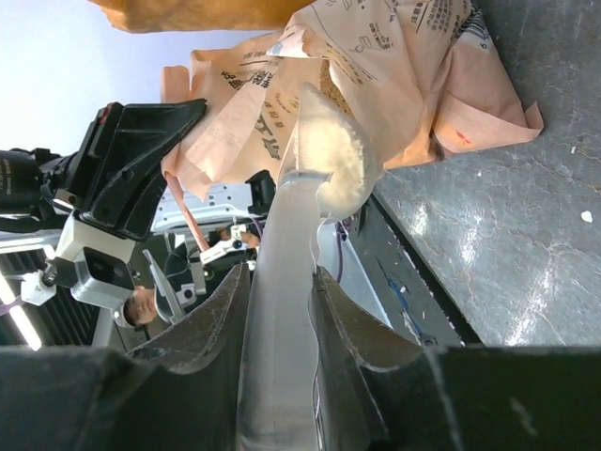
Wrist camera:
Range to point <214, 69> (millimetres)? I'd estimate 336 millimetres.
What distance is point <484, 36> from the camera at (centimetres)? Maybe 26.8 centimetres.
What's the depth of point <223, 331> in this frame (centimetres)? About 8.7 centimetres.
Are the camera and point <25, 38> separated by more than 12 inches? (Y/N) Y
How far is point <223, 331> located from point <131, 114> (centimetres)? 28.7 centimetres or so.
